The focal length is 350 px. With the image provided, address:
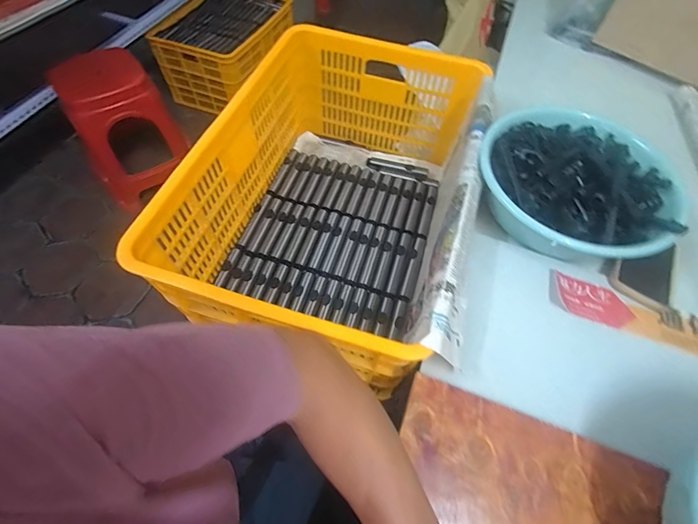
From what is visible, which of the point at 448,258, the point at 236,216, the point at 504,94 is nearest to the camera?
the point at 448,258

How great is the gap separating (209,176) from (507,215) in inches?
18.76

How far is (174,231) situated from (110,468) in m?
0.417

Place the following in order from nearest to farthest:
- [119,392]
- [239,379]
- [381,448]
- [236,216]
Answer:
1. [119,392]
2. [239,379]
3. [381,448]
4. [236,216]

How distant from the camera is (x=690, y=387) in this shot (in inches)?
16.53

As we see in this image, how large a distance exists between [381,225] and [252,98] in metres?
0.348

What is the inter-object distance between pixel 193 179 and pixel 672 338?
722mm

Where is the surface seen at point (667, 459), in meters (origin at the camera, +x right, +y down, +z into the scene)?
(0.348, 0.215, 0.378)

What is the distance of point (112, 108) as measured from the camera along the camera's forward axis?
3.570 feet

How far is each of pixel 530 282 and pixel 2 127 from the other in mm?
1475

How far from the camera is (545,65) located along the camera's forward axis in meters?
0.945

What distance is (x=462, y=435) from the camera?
0.392 m

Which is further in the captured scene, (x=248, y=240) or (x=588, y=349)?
(x=248, y=240)

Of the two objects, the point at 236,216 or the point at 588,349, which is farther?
the point at 236,216

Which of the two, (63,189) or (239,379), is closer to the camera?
(239,379)

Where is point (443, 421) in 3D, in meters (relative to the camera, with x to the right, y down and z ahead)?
(0.109, 0.183, 0.398)

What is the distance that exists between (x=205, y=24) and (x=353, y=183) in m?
1.296

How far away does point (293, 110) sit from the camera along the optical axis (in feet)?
2.657

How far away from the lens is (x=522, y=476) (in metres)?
0.372

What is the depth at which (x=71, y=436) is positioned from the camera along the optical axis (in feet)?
0.491

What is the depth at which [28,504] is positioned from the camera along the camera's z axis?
0.138 meters

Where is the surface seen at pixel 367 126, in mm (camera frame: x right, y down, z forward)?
(45, -333, 854)

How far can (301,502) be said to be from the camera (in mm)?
491
